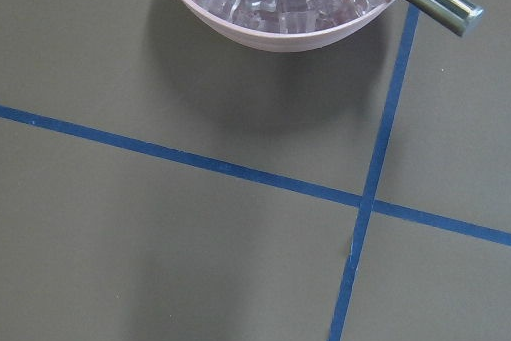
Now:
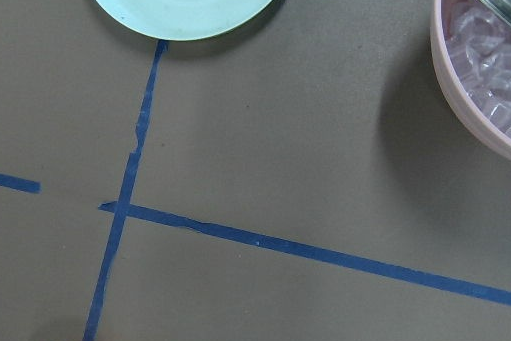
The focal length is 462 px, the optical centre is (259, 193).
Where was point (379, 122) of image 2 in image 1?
[147, 18]
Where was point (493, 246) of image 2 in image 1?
[236, 128]
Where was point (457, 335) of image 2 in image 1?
[200, 204]
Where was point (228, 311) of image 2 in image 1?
[1, 181]
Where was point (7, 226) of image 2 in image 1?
out of view
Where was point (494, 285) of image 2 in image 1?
[235, 161]
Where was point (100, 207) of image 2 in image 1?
out of view
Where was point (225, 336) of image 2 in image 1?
out of view
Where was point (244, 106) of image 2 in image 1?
[29, 0]
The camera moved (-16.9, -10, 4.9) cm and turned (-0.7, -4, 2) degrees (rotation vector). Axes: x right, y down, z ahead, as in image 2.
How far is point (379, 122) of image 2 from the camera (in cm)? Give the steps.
In image 1: (147, 18)
Lens distortion: small
Without the rotation = (147, 18) rotated by (0.7, 4, -2) degrees = (174, 18)
Disparity in x = 174 − 379 = -205 px
Pixels from centre = 174 − 259 = -85 px
Depth = (focal length × move right − pixels from centre × move ahead) / disparity = (462 × (-16.9) − (-85) × 4.9) / (-205) = (-7807.8 − (-416.5)) / (-205) = -7391.3 / (-205) = 36.1 cm
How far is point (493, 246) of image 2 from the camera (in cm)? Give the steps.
In image 1: (236, 128)
Lens distortion: small
Without the rotation = (236, 128) rotated by (0.7, 4, -2) degrees = (266, 123)
Disparity in x = 266 − 493 = -227 px
Pixels from centre = 266 − 259 = 7 px
Depth = (focal length × move right − pixels from centre × move ahead) / disparity = (462 × (-16.9) − 7 × 4.9) / (-227) = (-7807.8 − 34.3) / (-227) = -7842.1 / (-227) = 34.5 cm
